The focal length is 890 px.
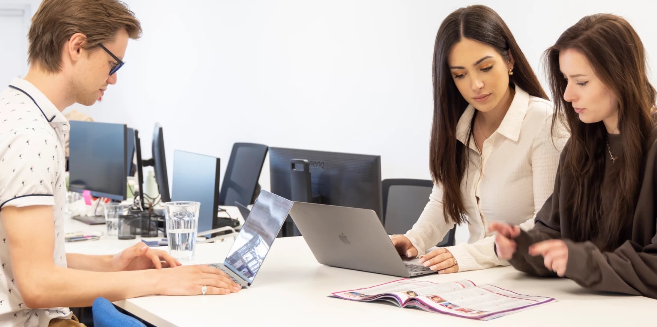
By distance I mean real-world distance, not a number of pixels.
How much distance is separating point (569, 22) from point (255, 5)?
133 inches

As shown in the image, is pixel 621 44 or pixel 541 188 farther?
pixel 541 188

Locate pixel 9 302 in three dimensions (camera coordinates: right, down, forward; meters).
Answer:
(-0.72, 0.31, 2.00)

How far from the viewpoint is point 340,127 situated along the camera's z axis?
6.75 m

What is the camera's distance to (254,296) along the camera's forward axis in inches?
82.7

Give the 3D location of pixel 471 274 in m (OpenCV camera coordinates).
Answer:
(0.37, 0.29, 2.36)

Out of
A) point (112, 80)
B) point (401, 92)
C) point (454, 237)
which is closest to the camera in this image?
point (112, 80)

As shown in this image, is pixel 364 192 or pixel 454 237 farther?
pixel 454 237

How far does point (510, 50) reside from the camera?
2649 mm

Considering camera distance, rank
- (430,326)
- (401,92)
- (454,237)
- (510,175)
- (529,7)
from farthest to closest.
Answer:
1. (401,92)
2. (529,7)
3. (454,237)
4. (510,175)
5. (430,326)

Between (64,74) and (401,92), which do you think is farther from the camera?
(401,92)

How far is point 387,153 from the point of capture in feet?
20.8

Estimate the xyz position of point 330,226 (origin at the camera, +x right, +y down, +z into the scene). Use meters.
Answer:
(0.01, 0.17, 2.35)

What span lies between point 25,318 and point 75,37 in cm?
66

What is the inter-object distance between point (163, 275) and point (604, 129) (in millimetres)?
1136

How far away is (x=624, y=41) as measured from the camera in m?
2.10

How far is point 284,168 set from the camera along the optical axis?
9.93ft

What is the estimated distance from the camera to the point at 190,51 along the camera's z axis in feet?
28.5

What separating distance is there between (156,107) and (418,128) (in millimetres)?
4155

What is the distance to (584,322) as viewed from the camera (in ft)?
6.09

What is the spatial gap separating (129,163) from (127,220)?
0.78 meters

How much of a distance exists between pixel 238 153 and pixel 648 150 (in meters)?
3.76

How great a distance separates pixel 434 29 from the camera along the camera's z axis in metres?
5.89
